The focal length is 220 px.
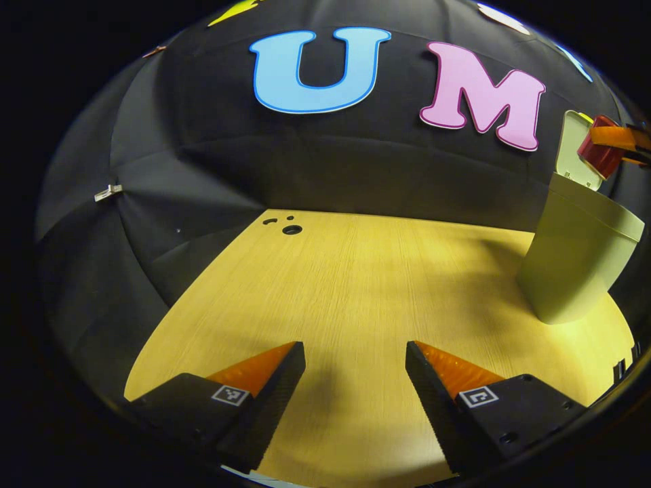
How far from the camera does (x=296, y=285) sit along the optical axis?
1.276ft

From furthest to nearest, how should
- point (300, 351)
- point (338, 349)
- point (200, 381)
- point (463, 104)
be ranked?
1. point (463, 104)
2. point (338, 349)
3. point (300, 351)
4. point (200, 381)

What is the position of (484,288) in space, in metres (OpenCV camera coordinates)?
(0.322, 0.103, 0.349)

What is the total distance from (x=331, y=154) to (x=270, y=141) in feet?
0.553

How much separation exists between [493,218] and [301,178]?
60.7 centimetres

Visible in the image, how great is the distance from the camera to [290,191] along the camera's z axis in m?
0.612

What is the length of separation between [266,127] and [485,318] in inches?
26.61

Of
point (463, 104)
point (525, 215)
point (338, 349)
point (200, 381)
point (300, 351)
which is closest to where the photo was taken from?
point (200, 381)

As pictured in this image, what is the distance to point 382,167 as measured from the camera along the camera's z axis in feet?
1.680

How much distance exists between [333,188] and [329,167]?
0.070 m

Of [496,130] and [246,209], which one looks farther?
[246,209]

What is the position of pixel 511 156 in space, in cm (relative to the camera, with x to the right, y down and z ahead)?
(48.9, -28.3, 38.0)

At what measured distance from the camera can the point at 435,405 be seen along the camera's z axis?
69mm

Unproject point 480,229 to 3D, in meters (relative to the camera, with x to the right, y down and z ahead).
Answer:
(0.502, -0.060, 0.578)

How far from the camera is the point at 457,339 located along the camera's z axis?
25.5 cm

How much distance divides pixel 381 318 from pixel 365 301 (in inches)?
1.80

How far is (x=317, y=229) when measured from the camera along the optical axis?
1.926ft

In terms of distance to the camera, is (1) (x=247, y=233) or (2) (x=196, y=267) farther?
(2) (x=196, y=267)

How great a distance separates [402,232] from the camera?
560 millimetres

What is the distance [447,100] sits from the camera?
1.120ft

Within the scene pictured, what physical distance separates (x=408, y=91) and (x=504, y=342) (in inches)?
24.10

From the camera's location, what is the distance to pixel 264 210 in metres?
0.686

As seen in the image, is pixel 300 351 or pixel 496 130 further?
pixel 496 130
